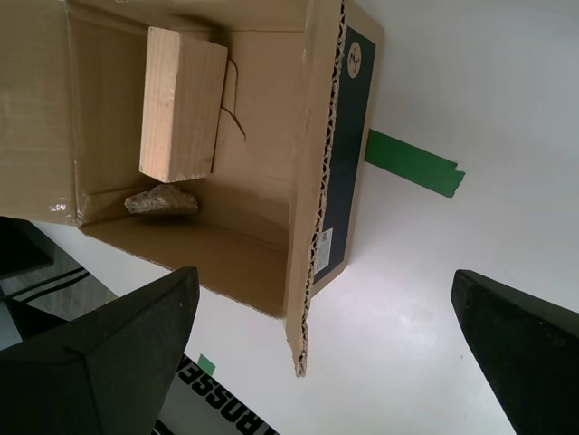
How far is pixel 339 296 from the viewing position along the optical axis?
0.327 m

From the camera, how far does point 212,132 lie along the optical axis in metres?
0.337

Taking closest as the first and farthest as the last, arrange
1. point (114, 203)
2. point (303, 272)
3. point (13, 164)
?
point (303, 272) → point (13, 164) → point (114, 203)

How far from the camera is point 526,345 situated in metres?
0.078

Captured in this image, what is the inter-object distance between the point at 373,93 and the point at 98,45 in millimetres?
238

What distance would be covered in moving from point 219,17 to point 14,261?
2.234m

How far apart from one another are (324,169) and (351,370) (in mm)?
268

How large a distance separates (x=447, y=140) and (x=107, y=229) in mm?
305

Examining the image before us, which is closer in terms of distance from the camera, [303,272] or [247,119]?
[303,272]

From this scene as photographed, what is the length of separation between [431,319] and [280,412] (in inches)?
8.23

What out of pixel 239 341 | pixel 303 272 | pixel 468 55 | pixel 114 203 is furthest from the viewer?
pixel 239 341

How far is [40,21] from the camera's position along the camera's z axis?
269 millimetres

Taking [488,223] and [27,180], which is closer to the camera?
[488,223]

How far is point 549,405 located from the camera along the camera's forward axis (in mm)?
72

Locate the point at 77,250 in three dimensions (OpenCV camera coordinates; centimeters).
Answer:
(-32.8, 4.5, 52.0)

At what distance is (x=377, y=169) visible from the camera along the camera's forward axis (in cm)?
28.7

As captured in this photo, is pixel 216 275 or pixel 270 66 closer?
pixel 216 275

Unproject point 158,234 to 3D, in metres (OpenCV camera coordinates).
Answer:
(-0.132, 0.013, 0.335)

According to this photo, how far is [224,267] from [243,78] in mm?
172

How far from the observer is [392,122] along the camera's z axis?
275mm

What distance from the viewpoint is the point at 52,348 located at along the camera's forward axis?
2.31 inches

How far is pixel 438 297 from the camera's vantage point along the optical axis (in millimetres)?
285

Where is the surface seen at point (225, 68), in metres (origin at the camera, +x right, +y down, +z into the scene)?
(-0.068, -0.141, 0.328)
